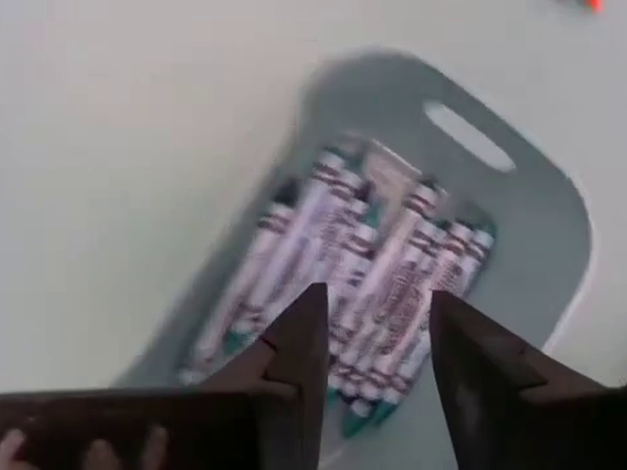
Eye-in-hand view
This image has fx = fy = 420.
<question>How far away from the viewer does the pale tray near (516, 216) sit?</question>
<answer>16 cm.</answer>
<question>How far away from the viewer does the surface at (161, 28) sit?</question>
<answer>15 cm.</answer>
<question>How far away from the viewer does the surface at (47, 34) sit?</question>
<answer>15 cm.</answer>
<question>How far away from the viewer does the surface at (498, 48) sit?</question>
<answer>16 cm.</answer>
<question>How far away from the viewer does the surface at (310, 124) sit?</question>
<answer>16 cm.</answer>
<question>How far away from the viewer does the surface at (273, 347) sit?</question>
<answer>7 cm.</answer>
